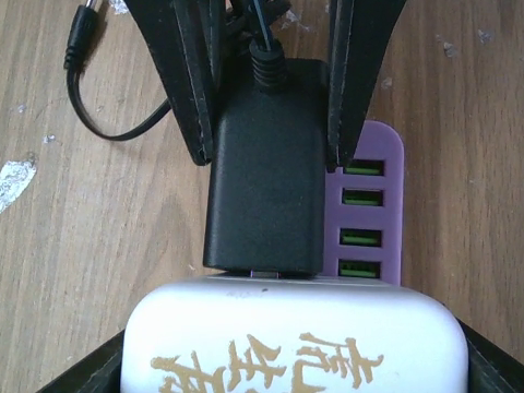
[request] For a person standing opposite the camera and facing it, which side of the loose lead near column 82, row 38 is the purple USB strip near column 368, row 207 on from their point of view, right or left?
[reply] Left
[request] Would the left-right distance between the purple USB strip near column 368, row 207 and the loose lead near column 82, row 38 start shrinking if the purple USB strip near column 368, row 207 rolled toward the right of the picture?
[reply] No
